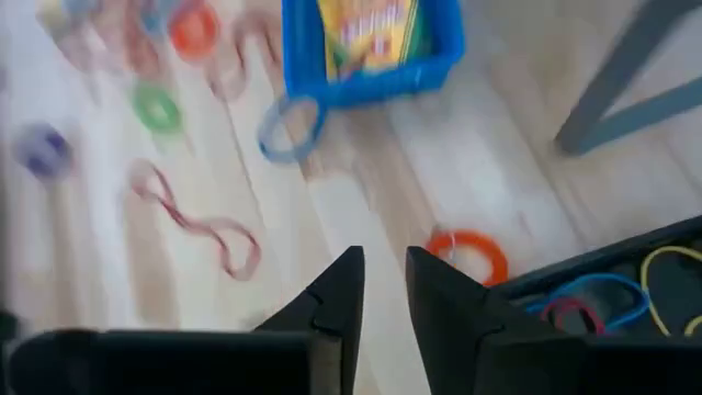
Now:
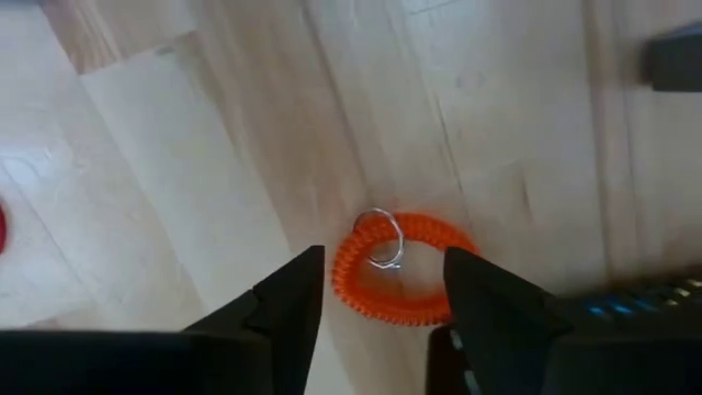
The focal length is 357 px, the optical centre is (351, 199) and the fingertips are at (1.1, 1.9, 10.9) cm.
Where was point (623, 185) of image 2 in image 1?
[580, 213]
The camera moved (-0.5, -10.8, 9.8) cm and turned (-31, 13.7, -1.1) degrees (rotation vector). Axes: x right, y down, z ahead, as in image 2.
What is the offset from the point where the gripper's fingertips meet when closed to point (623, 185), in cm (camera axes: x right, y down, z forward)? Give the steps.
In image 1: (580, 213)
Lens distortion: small
With the camera's turn undone = (580, 213) rotated by (31, -13.7, 1.1) degrees = (494, 17)
Disparity in y = 17 - 185 = -168 px
Pixels from centre = 17 - 199 = -182 px
Depth = (focal length * move down - pixels from centre * move ahead) / disparity = (357 * (-10.8) - (-182) * 9.8) / (-168) = (-3855.6 - (-1783.6)) / (-168) = -2072 / (-168) = 12.3 cm
Right of the camera ~ 9.5 cm
Down from the camera ~ -0.5 cm
Offset = (right, down, depth) - fingertips = (9.5, -0.5, 12.3) - (1.1, 1.9, 10.9) = (8.4, -2.4, 1.4) cm
Between the fingers? no
